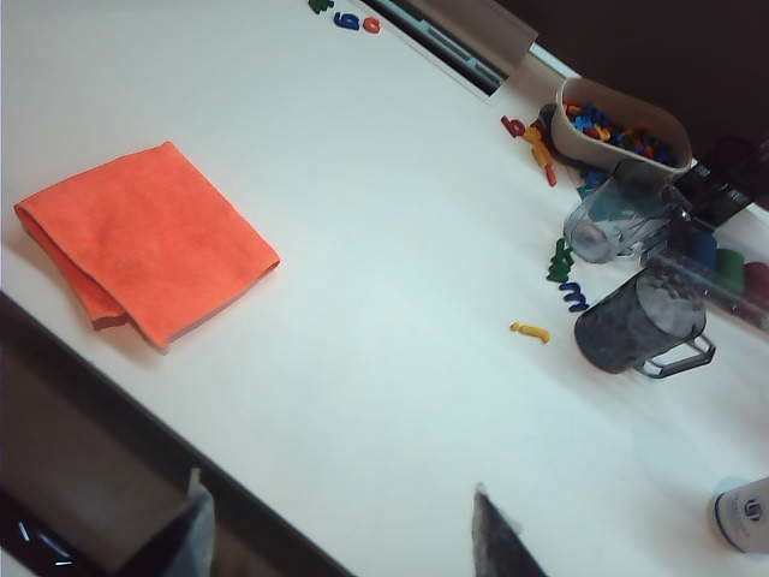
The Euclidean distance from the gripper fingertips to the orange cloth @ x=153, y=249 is 40.8 centimetres.
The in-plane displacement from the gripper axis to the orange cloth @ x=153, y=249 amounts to 19.4 centimetres to the left and 12.8 centimetres down.
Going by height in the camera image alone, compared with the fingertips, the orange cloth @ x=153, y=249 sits higher.
